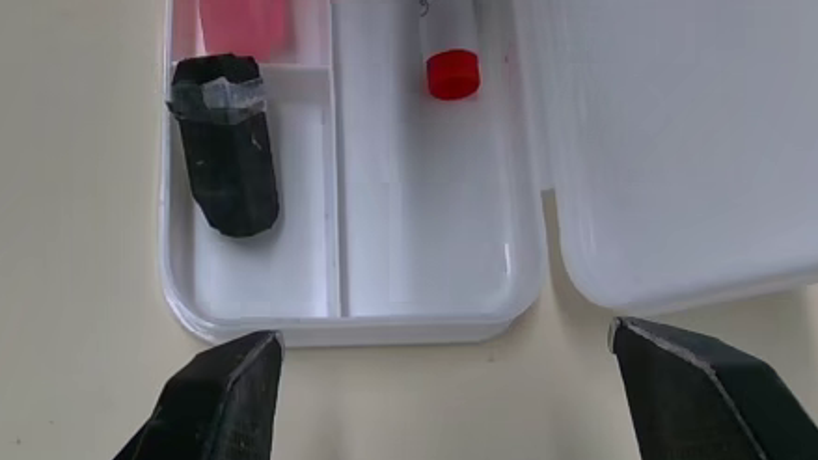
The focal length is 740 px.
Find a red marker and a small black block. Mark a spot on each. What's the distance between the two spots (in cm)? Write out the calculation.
Red marker: pixel (436, 2), depth: about 18.6 cm
Small black block: pixel (224, 142), depth: about 15.6 cm
Difference in the image plane: about 6.2 cm
Depth difference = 18.6 - 15.6 = 3.0 cm
Total distance = sqrt(difference in the image plane^2 + depth difference^2) = sqrt(6.2^2 + 3.0^2) = 6.9 cm
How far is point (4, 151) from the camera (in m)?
0.16
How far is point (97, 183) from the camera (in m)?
0.16
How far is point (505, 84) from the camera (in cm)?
18.4
